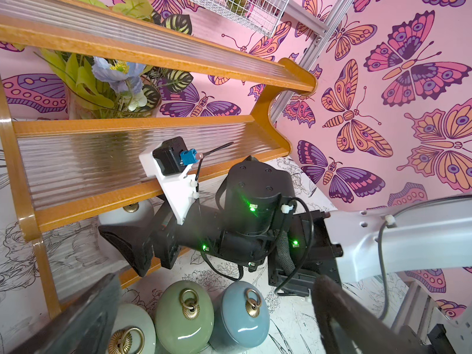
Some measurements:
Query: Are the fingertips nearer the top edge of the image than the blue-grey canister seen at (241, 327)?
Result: yes
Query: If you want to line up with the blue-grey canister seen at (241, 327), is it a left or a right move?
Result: right
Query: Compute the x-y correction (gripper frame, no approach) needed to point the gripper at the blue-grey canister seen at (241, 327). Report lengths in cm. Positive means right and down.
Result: 3.1, 19.2
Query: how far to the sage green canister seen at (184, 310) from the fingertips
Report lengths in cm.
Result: 17.8
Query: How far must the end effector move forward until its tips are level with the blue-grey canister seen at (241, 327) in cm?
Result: 8.1
